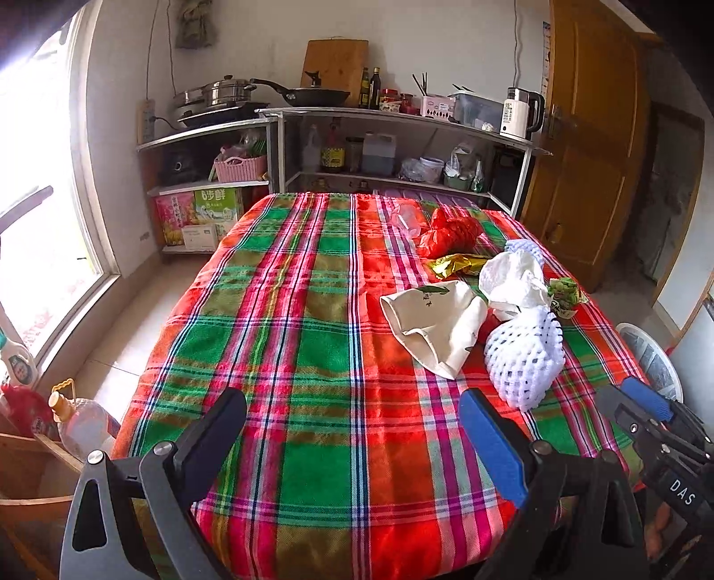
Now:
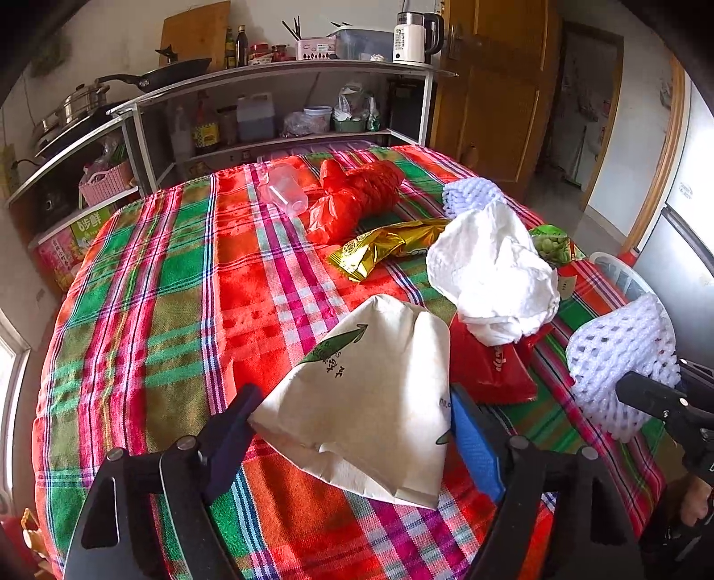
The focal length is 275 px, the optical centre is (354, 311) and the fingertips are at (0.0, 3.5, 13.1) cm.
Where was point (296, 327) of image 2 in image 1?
[404, 287]
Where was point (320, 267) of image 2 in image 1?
[421, 267]
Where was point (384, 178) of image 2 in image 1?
[469, 228]
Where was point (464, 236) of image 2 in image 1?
[502, 265]
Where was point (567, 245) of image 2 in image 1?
[576, 291]
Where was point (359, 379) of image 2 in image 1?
[437, 310]
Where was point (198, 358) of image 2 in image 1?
[346, 286]
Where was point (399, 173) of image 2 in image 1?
[480, 228]
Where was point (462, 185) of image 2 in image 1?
[515, 242]
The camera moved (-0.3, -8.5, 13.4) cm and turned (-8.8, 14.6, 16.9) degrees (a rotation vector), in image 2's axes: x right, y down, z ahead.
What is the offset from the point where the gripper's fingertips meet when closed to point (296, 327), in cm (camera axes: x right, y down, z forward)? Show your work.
In image 1: (404, 287)
Lens distortion: small
With the camera's turn undone = (404, 287) rotated by (8.8, -14.6, -16.9) degrees = (319, 241)
Disparity in y = 241 - 327 = -86 px
Pixels from centre = 241 - 311 = -70 px
Depth = (focal length * move down - pixels from centre * move ahead) / disparity = (275 * (-8.5) - (-70) * 13.4) / (-86) = (-2337.5 - (-938)) / (-86) = -1399.5 / (-86) = 16.3 cm
Right of the camera = (x - centre x) * depth / focal length = (296 - 354) * 16.3 / 275 = -3.4 cm
Down from the camera = (y - centre y) * depth / focal length = (327 - 311) * 16.3 / 275 = 0.9 cm
Offset = (right, down, depth) - fingertips = (-3.4, 0.9, 16.3) - (0.0, 3.5, 13.1) = (-3.4, -2.6, 3.2) cm
Between the fingers? no
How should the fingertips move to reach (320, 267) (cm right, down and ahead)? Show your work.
In image 1: (421, 267)
Lens distortion: small
With the camera's turn undone = (421, 267) rotated by (8.8, -14.6, -16.9) degrees = (330, 216)
Disparity in y = 216 - 267 = -51 px
Pixels from centre = 216 - 311 = -95 px
Depth = (focal length * move down - pixels from centre * move ahead) / disparity = (275 * (-8.5) - (-95) * 13.4) / (-51) = (-2337.5 - (-1273)) / (-51) = -1064.5 / (-51) = 20.9 cm
Right of the camera = (x - centre x) * depth / focal length = (320 - 354) * 20.9 / 275 = -2.6 cm
Down from the camera = (y - centre y) * depth / focal length = (267 - 311) * 20.9 / 275 = -3.3 cm
Offset = (right, down, depth) - fingertips = (-2.6, -3.3, 20.9) - (0.0, 3.5, 13.1) = (-2.6, -6.8, 7.8) cm
Between the fingers? no
